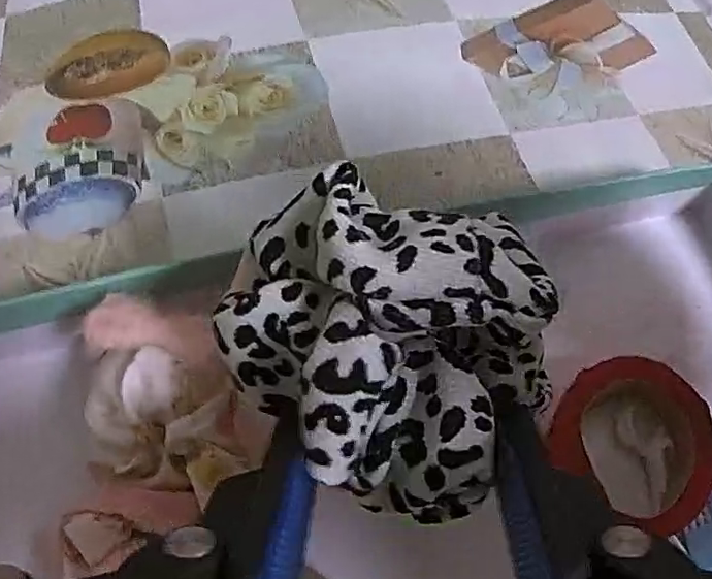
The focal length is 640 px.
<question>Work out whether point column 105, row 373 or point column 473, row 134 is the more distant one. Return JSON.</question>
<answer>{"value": "point column 473, row 134"}</answer>
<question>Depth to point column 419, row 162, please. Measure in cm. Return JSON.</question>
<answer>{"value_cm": 22.6}</answer>
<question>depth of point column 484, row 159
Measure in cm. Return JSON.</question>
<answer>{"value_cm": 23.0}</answer>
